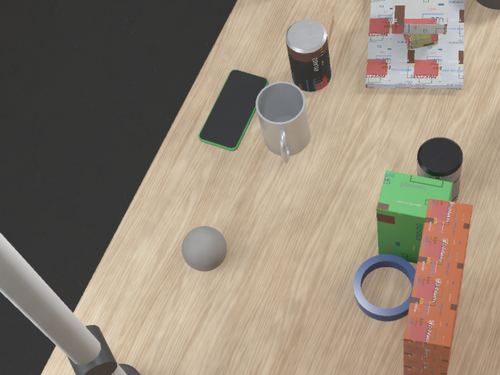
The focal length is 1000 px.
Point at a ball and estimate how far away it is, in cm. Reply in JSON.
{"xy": [204, 248], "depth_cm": 150.0}
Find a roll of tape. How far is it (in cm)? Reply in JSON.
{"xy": [375, 265], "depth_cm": 150.5}
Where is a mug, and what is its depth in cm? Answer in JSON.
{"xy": [280, 109], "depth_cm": 164.1}
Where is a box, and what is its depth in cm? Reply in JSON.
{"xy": [405, 212], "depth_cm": 137.3}
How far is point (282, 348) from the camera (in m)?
1.482
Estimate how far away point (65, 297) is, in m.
2.355
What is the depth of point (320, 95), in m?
1.673
